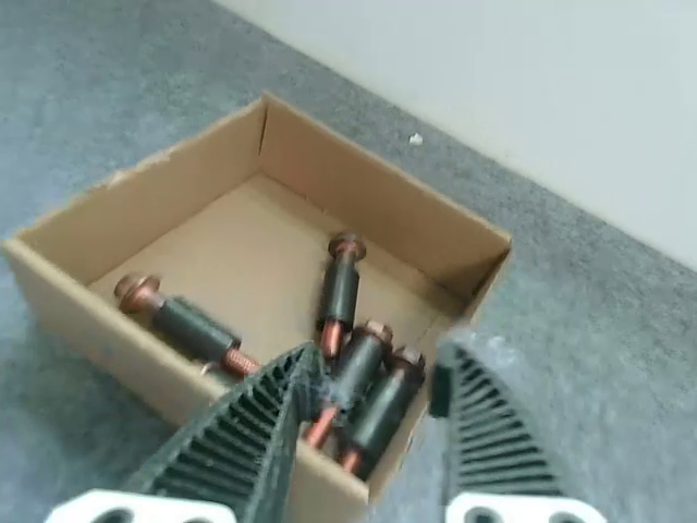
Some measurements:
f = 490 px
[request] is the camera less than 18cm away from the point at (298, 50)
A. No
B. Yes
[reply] A
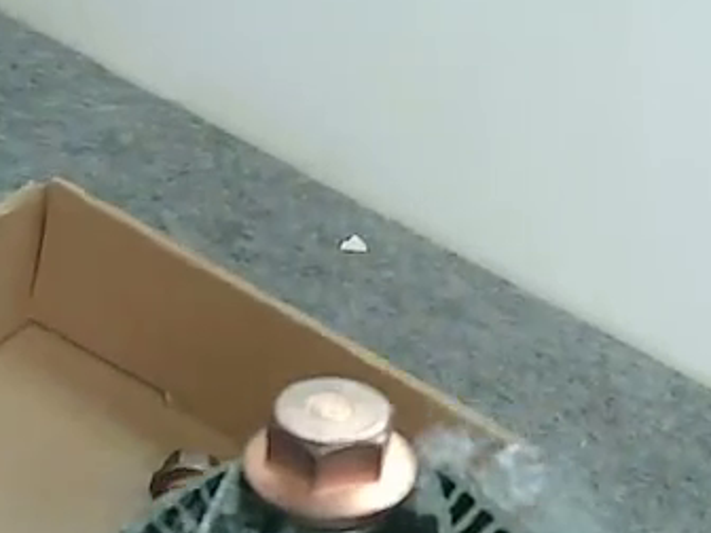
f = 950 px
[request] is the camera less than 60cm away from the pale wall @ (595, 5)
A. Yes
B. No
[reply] A
